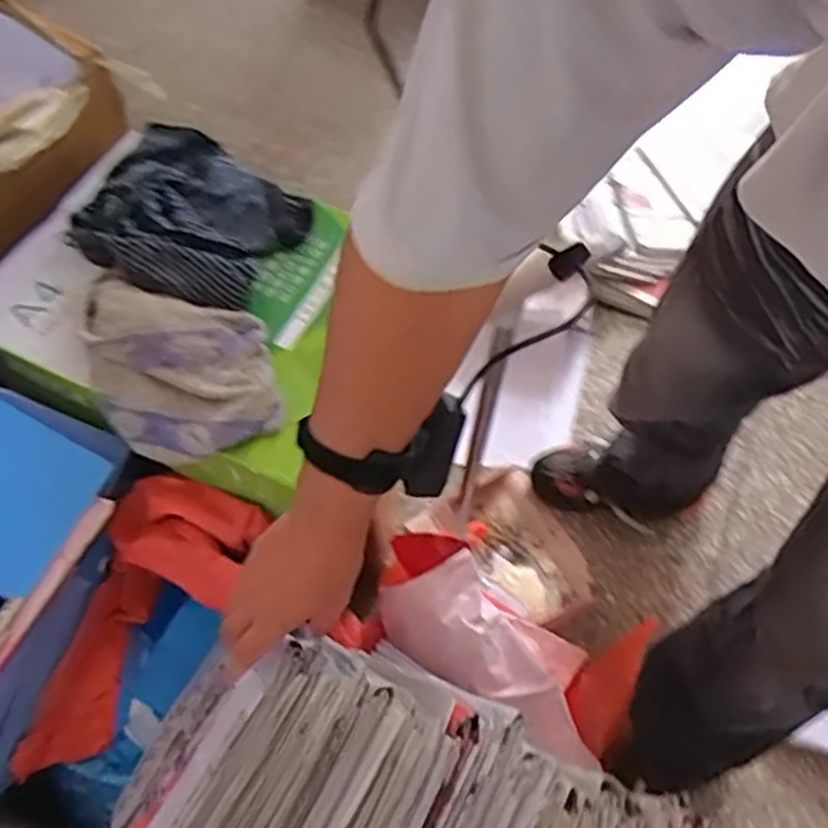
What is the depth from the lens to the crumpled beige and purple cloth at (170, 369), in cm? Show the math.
Edge pixels: (89, 369), (274, 369)
True size parallel to the image plane: about 17.7 cm
Apparent size = 274 - 89 = 185 px
Focal length: about 780 px
Depth = focal length * true size / apparent size = 780 * 17.7 / 185 = 74.6 cm
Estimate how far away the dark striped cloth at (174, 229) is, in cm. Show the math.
Edge pixels: (83, 205), (248, 307)
True size parallel to the image plane: about 20.6 cm
Apparent size = sqrt((248 - 83)^2 + (307 - 205)^2) = 194 px
Depth = focal length * true size / apparent size = 780 * 20.6 / 194 = 82.8 cm
